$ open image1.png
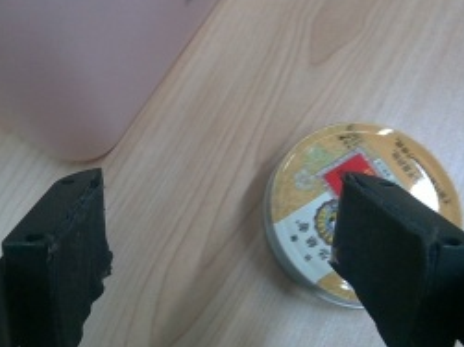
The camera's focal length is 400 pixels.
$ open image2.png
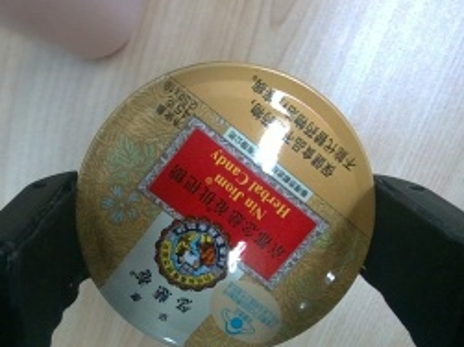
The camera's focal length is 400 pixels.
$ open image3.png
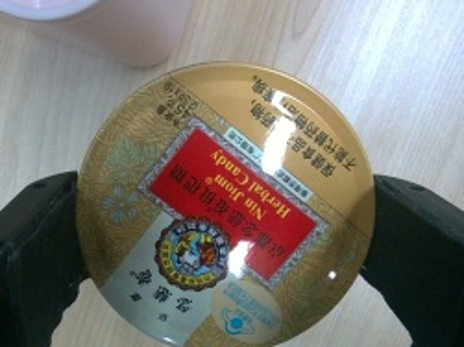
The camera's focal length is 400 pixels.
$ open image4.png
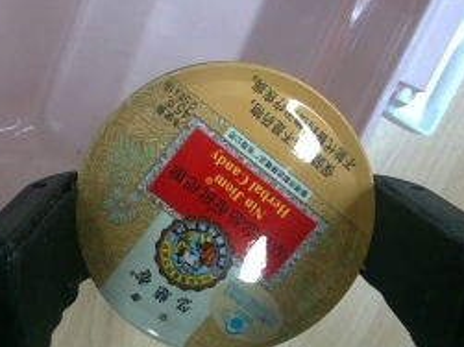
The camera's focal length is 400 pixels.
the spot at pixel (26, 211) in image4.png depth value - 7.4 cm
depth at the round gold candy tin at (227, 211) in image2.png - 8.8 cm
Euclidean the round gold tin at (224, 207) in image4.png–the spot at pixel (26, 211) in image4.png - 4.1 cm
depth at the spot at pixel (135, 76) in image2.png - 18.7 cm
